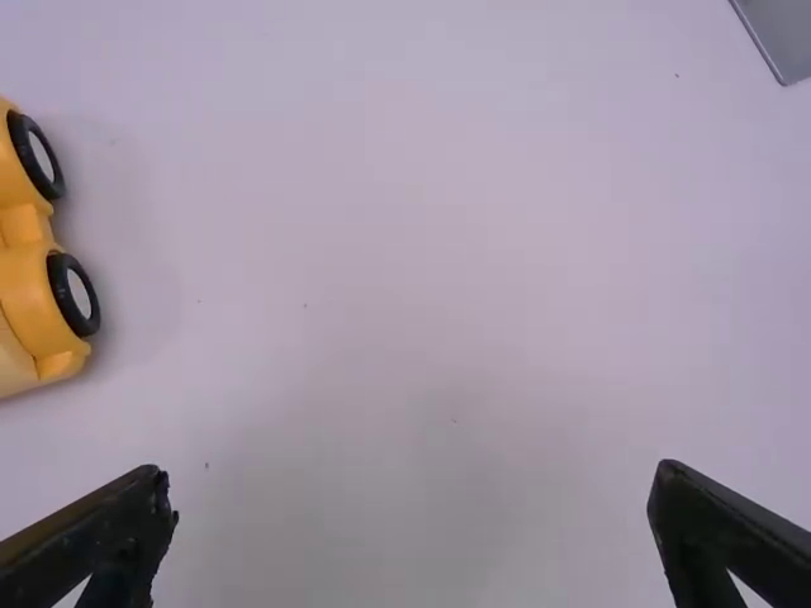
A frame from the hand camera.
**Question:** Sliding the yellow car straight sideways out of the frame, which way is the longer trip, left or right?
1) left 2) right
**Answer:** 2

**Question:** If the dark-rimmed wheel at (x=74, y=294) slid straight toward the gripper, which way would it move across this image, left or right?
1) left 2) right
**Answer:** 2

**Question:** Is the yellow car closer to the right or left edge of the photo?
1) left 2) right
**Answer:** 1

